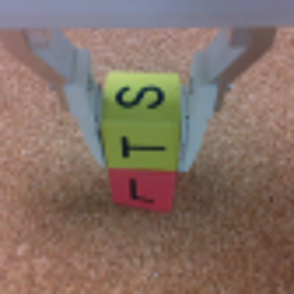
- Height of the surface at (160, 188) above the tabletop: 2.1 cm
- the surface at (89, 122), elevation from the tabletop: 6.3 cm
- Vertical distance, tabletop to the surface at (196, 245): 0.0 cm
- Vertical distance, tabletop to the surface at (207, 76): 8.7 cm
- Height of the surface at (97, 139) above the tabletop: 5.1 cm
